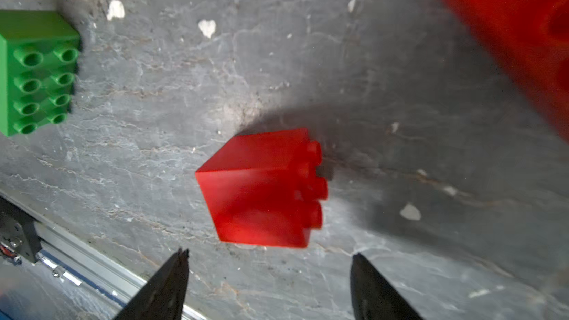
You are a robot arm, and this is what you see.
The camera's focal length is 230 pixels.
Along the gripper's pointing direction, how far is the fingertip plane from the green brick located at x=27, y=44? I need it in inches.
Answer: 1.9 inches
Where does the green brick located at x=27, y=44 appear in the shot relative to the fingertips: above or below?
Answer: above
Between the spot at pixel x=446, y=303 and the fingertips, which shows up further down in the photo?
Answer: the spot at pixel x=446, y=303
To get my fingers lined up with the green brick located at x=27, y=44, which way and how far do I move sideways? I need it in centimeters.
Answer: 11.3 centimeters left
